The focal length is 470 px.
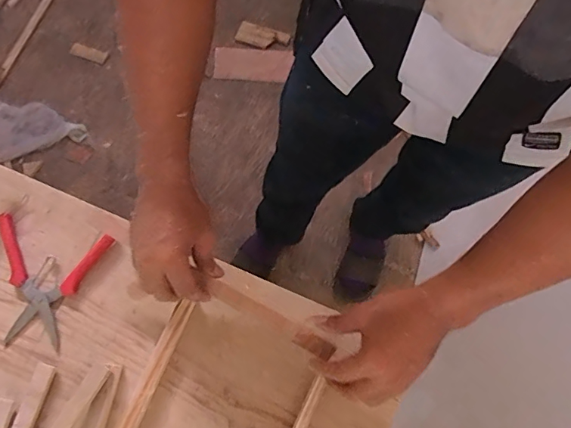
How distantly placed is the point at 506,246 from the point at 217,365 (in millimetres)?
375

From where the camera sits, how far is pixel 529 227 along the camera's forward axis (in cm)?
41.1

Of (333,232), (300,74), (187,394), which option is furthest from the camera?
(333,232)

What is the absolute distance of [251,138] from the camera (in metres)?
1.564

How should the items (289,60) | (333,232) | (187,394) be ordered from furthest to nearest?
(289,60), (333,232), (187,394)

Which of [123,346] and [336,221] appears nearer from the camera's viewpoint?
[123,346]

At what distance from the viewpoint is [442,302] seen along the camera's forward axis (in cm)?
45.1

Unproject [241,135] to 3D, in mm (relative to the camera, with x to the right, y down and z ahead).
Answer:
(-147, -263, 1570)

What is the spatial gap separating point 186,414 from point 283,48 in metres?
1.412

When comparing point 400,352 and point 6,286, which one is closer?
point 400,352

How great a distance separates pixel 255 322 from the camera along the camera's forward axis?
0.614 m

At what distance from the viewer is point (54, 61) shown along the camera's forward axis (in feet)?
5.515

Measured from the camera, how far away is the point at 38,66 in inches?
65.46

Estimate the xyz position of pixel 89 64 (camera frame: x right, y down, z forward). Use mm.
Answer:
(-706, -538, 1684)

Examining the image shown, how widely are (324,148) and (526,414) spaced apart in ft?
2.602

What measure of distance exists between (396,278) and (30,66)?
1.453 metres

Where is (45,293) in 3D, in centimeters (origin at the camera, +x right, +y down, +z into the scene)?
(-30.6, 10.2, 59.7)

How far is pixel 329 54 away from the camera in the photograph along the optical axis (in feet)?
2.041

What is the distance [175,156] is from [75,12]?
1614 mm

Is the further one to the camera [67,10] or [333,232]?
[67,10]

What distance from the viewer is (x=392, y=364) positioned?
18.04 inches

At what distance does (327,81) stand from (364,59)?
8.8 cm

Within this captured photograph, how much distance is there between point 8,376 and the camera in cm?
56.8
